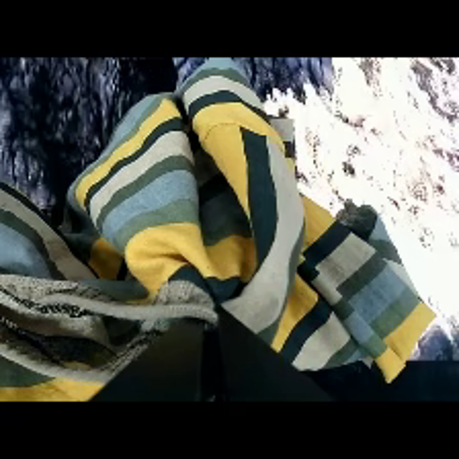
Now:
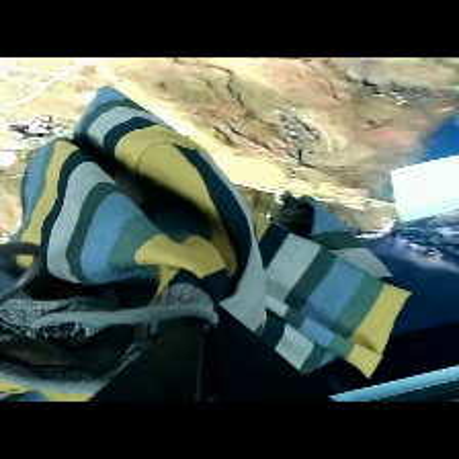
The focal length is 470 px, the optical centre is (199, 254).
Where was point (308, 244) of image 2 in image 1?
[365, 247]
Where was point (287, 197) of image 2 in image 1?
[349, 204]
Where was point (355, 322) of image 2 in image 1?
[390, 327]
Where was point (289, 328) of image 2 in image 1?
[334, 318]
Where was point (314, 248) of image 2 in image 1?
[369, 252]
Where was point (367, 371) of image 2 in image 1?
[389, 377]
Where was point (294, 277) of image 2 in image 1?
[347, 272]
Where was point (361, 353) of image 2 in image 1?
[390, 357]
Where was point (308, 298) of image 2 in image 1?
[356, 294]
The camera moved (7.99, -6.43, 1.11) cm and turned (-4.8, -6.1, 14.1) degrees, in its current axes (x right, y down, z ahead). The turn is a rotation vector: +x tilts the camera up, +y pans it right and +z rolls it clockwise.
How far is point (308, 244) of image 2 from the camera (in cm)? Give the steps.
Same point in image 1: (365, 247)
Lens distortion: small
With the camera's turn undone = (365, 247) rotated by (4.8, 6.1, -14.1) degrees = (413, 158)
Disparity in x = 413 - 308 = 105 px
Pixels from centre = 413 - 199 = 214 px
Depth = (focal length × move right - pixels from centre × move ahead) / disparity = (470 × 7.99 - 214 × 1.11) / 105 = (3755.3 - 237.54) / 105 = 3517.76 / 105 = 33.5 cm
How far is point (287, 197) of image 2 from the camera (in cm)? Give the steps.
Same point in image 1: (349, 204)
Lens distortion: small
With the camera's turn undone = (349, 204) rotated by (4.8, 6.1, -14.1) degrees = (386, 118)
Disparity in x = 386 - 287 = 99 px
Pixels from centre = 386 - 199 = 187 px
Depth = (focal length × move right - pixels from centre × move ahead) / disparity = (470 × 7.99 - 187 × 1.11) / 99 = (3755.3 - 207.57) / 99 = 3547.73 / 99 = 35.8 cm
